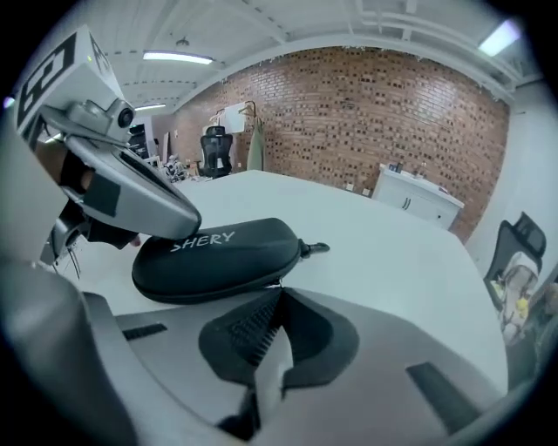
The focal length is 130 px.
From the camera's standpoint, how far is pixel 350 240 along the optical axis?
7.80 inches

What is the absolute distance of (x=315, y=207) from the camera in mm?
288

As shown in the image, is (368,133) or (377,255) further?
(368,133)

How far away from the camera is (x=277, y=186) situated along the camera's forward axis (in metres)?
0.391

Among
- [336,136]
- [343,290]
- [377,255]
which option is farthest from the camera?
[336,136]

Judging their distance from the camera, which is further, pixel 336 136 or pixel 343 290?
pixel 336 136

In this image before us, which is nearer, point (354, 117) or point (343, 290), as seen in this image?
point (343, 290)

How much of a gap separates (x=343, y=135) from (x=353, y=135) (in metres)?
0.128

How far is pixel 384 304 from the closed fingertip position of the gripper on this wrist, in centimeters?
12.4

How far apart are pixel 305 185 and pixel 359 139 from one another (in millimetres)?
1668

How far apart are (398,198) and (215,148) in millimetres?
2472

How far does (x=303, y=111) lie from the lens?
1.586 m

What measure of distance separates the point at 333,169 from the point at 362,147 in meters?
0.502

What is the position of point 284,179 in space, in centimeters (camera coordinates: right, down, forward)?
(1.1, -15.8, 46.1)

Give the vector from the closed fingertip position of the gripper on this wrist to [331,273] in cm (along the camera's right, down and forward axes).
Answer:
(6.7, 0.9, 4.1)

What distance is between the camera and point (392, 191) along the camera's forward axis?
3.630ft

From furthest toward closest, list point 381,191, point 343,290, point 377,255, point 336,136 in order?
1. point 336,136
2. point 381,191
3. point 377,255
4. point 343,290

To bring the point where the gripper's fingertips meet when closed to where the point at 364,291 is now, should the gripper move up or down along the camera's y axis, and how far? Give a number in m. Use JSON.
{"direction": "down", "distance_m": 0.025}

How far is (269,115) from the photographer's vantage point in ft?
6.130

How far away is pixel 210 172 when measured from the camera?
6.087ft

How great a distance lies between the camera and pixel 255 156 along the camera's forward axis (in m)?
1.875

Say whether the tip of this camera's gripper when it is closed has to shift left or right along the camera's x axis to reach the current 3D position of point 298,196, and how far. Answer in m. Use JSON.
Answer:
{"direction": "right", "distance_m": 0.051}

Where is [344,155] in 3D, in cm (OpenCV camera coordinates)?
(87.1, -93.2, 160.7)

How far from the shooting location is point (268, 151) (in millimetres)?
2224

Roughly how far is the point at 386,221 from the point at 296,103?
7.302 feet

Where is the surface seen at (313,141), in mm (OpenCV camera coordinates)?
(468, -1203, 1742)

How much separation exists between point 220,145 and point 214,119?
0.661m
